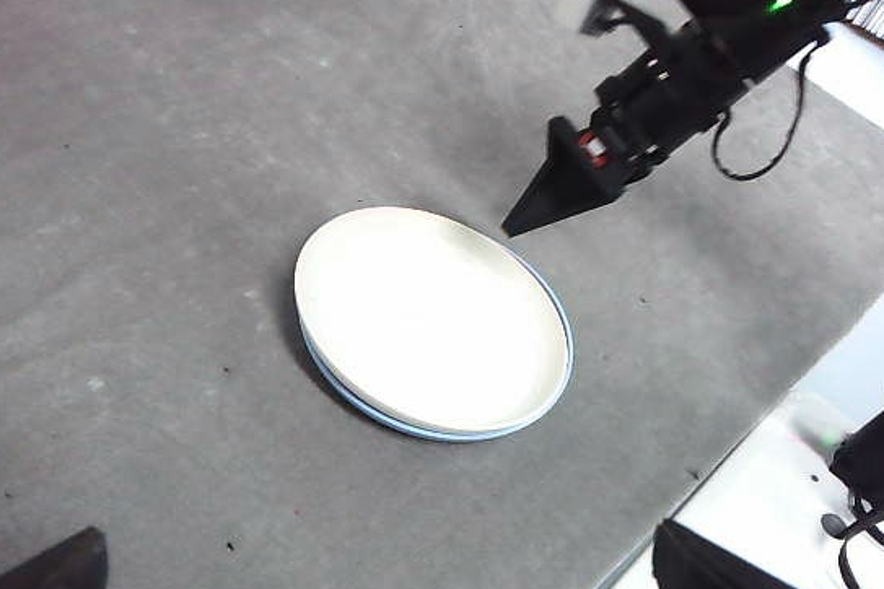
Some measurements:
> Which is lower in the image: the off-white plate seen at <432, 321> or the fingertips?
the fingertips
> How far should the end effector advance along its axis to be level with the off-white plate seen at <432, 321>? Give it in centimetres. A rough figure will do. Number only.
41
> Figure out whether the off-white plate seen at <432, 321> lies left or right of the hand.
right
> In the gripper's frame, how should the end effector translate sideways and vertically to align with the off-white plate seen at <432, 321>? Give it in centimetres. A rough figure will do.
right: 3, down: 9
